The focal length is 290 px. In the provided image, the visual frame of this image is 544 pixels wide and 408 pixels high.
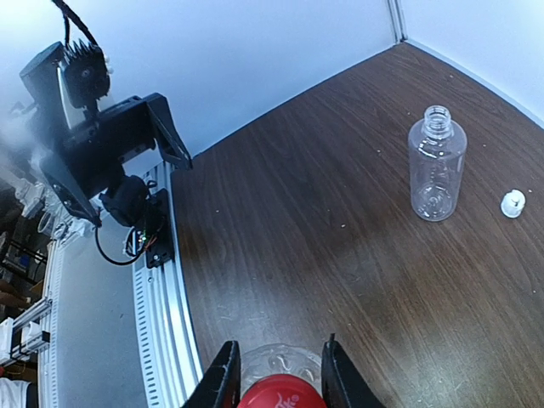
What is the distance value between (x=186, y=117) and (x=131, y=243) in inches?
12.67

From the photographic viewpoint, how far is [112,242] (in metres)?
0.632

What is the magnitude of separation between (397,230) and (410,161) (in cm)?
11.4

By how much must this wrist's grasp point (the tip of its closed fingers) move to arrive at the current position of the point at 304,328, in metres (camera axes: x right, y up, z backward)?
(0.036, -0.114, -0.268)

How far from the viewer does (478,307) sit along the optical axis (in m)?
0.279

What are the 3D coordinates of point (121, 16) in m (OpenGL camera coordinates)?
(-0.308, 0.371, -0.435)

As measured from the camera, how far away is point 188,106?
0.630 meters

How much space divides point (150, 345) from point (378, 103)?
63.1cm

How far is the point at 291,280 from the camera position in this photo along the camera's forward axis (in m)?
0.407

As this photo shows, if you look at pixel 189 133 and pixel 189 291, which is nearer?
pixel 189 291

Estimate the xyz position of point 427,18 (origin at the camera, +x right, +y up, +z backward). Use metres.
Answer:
(0.358, 0.435, -0.519)

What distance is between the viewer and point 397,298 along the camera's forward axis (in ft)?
1.092

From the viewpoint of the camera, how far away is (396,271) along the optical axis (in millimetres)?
352

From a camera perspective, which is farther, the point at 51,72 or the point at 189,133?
the point at 189,133

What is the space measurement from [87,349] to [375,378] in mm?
574

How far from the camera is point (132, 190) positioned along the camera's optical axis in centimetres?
49.0

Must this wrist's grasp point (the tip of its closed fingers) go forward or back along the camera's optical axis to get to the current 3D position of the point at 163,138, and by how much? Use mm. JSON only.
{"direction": "forward", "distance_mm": 164}

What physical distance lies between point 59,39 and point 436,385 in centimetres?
84.6

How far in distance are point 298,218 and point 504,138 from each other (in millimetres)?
387

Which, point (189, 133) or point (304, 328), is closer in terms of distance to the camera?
point (304, 328)

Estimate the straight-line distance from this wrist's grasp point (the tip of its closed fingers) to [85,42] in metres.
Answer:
0.236

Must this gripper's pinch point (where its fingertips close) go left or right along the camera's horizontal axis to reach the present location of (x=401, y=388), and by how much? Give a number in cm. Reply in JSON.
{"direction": "right", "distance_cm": 14.6}

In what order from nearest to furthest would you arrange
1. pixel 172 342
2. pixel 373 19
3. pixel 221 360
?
pixel 221 360 → pixel 172 342 → pixel 373 19

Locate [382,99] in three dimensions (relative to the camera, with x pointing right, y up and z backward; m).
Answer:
(0.217, 0.212, -0.539)

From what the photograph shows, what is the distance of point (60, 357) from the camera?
498mm

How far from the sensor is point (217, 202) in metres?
0.558

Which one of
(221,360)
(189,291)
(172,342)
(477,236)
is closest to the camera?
(221,360)
